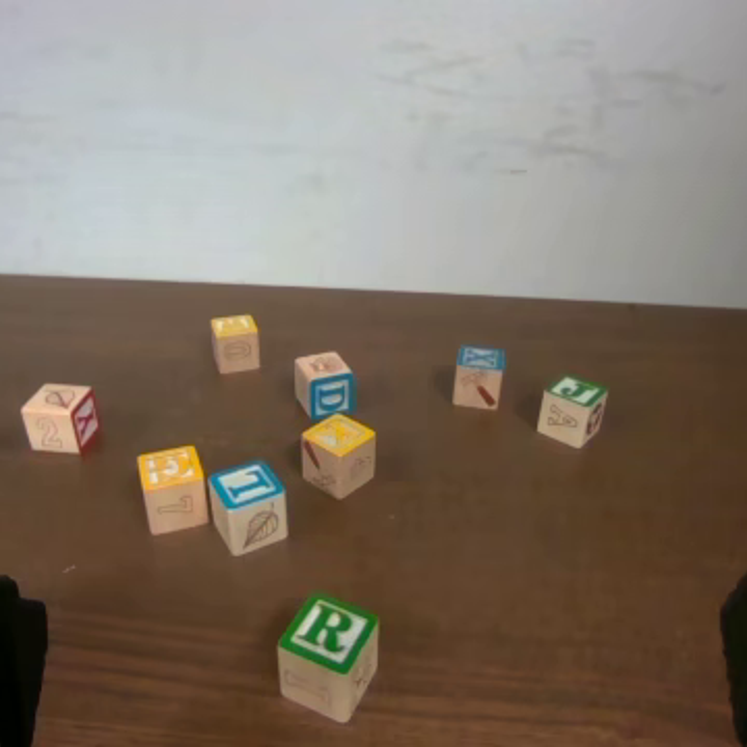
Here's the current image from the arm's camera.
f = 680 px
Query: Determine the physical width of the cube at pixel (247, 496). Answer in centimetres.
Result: Maybe 3.6 centimetres.
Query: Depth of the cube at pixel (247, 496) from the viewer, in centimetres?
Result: The camera is 32.7 centimetres from the cube at pixel (247, 496).
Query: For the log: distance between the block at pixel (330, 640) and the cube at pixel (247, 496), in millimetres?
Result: 92 millimetres or so.
